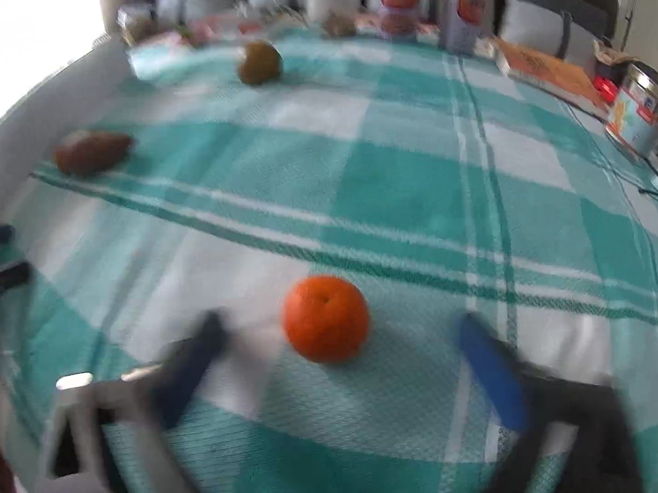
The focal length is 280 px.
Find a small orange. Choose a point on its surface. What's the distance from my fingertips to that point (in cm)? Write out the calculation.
Where the fingertips would meet: at (341, 311), depth ≈ 12.9 cm
Small orange: at (326, 311), depth ≈ 9.3 cm
Ahead = object depth − fingertip depth = 9.3 − 12.9 = -3.6 cm
Right of the fingertips ≈ -0.6 cm
Down from the fingertips ≈ -1.0 cm
Straight-line distance = √(ahead² + right² + down²) = √((-3.6)² + (-0.6)² + (-1.0)²) = 3.8 cm
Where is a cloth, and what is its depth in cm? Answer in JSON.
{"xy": [428, 179], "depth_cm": 16.8}
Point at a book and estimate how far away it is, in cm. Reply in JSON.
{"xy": [558, 73], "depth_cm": 30.9}
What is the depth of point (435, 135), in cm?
19.9
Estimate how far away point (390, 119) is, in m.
0.211
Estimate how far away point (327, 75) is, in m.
0.266
